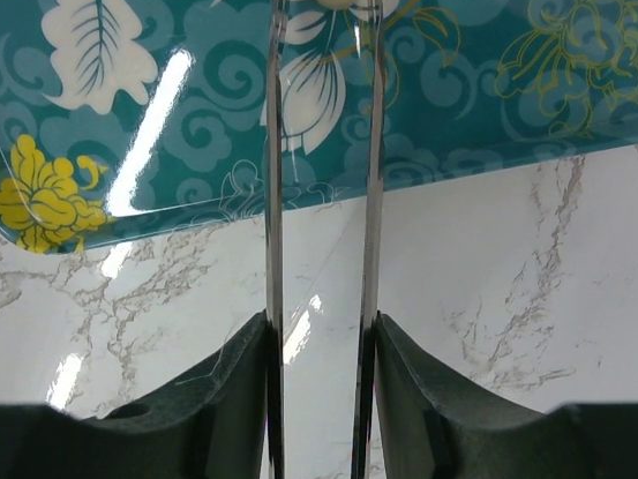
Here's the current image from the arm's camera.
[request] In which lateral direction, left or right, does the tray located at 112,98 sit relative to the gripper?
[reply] left
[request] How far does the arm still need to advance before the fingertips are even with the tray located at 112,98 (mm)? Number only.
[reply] 89
